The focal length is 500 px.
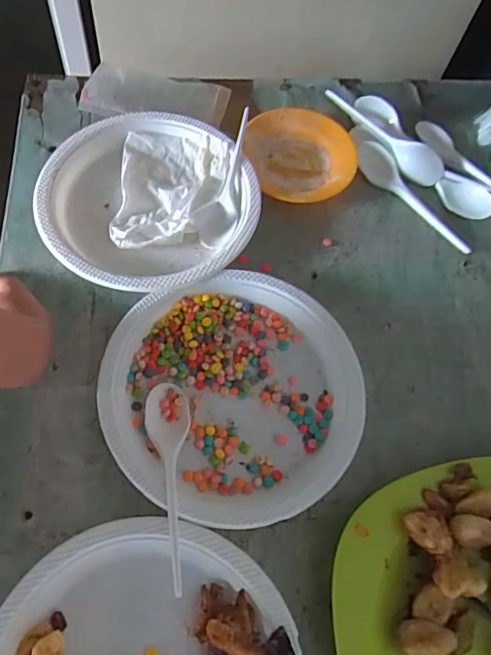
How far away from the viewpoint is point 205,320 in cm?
43.3

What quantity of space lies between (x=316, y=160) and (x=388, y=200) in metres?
0.086

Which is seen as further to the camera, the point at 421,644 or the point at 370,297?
the point at 370,297

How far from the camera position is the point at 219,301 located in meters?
0.442

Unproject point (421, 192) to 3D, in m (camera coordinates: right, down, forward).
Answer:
(0.185, -0.143, 0.538)

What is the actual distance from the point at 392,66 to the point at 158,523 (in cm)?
71.5

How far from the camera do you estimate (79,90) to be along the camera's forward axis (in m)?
0.536

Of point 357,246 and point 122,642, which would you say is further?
point 357,246

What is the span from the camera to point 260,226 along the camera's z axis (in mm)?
480

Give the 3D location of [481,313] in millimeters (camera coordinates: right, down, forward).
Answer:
(221, -14, 487)

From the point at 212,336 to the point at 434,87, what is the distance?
429mm

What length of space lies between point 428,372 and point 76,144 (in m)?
0.398

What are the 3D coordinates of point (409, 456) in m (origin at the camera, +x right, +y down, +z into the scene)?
(0.132, 0.104, 0.417)

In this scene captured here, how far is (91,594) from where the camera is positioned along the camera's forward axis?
1.133 ft

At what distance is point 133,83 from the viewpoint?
0.533 m

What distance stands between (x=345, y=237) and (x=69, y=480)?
1.086ft

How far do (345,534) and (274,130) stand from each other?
401mm

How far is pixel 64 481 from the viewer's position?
1.236ft

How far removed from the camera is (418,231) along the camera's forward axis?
0.513 meters

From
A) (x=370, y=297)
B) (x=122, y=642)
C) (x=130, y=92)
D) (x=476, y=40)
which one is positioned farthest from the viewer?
(x=476, y=40)

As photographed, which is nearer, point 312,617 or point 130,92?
point 312,617

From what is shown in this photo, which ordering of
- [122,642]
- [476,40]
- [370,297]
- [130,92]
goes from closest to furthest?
1. [122,642]
2. [370,297]
3. [130,92]
4. [476,40]

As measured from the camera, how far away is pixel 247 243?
0.463 m
